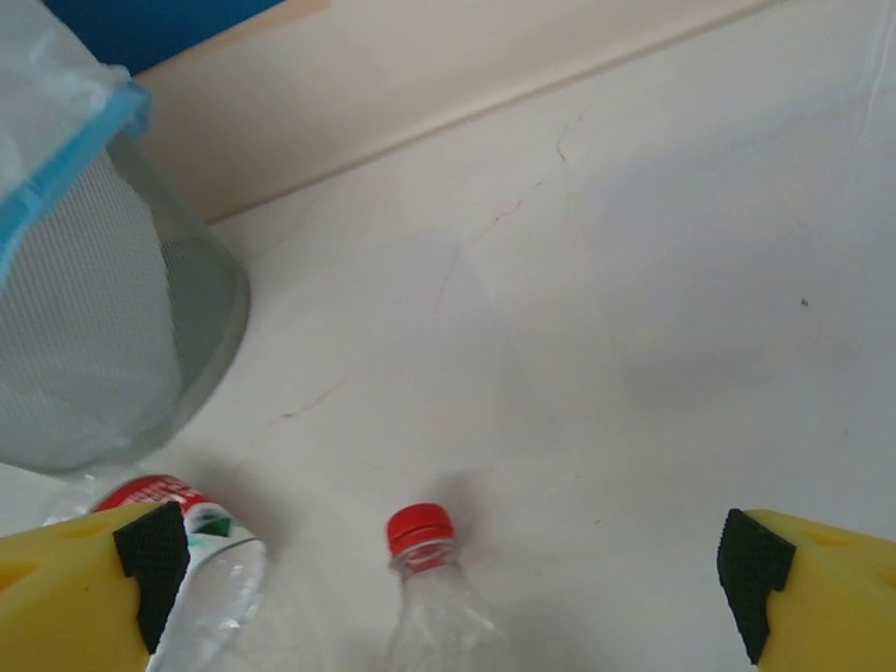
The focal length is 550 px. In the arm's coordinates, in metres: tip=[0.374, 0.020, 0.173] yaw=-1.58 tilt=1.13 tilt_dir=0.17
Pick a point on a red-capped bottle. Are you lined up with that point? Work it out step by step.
Red-capped bottle: at (450, 630)
Where the gripper would land, going straight down: (596, 650)
Gap right in the image: about -0.062 m
Gap up in the image: about 0.009 m
Image right, in the arm's axes = (cos(yaw), sin(yaw)) = (cos(-1.58), sin(-1.58)) = (-0.009, -1.000)
Image up, in the arm's axes = (-sin(yaw), cos(yaw)) = (1.000, -0.009)
Move = gap right * image right + gap up * image up = -0.062 * (-0.009, -1.000) + 0.009 * (1.000, -0.009) = (0.010, 0.062) m
New position = tip + move = (0.374, 0.020) + (0.010, 0.062) = (0.384, 0.082) m
Distance to move = sqrt(0.010^2 + 0.062^2) = 0.063 m
Lined up (within 0.02 m)? 0.063 >= 0.02, so no
